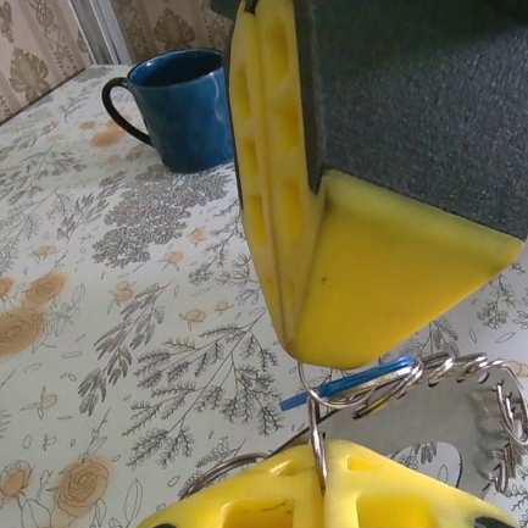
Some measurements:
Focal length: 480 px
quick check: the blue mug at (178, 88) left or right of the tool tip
Left
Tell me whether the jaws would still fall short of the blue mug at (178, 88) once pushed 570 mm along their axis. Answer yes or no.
No
